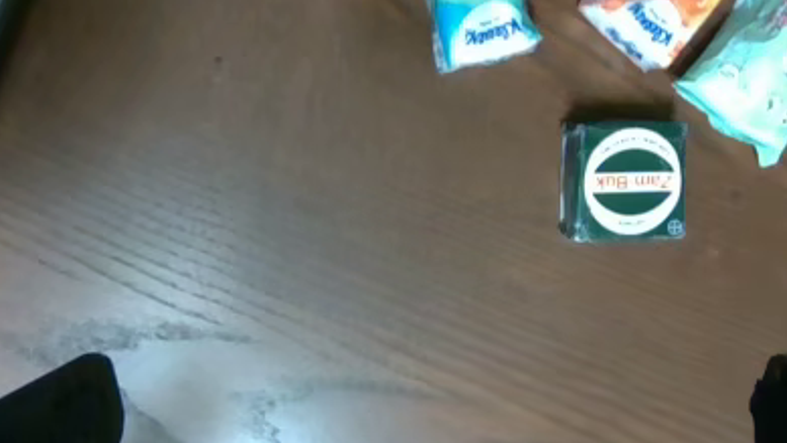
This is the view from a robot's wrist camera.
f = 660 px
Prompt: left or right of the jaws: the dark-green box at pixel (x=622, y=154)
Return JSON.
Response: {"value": "right"}

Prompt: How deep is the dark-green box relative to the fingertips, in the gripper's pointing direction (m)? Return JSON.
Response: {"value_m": 0.237}

